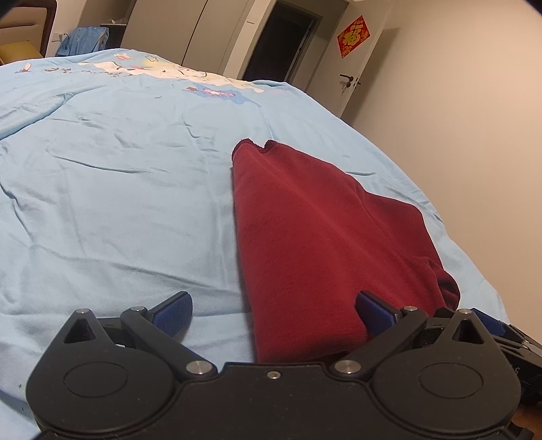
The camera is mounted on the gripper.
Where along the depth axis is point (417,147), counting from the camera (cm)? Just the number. 170.8
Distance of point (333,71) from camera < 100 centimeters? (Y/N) N
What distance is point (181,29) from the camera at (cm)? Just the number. 205.3
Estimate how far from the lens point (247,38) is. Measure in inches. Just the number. 89.9
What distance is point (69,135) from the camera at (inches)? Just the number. 9.3
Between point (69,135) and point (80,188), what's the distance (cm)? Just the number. 13.9
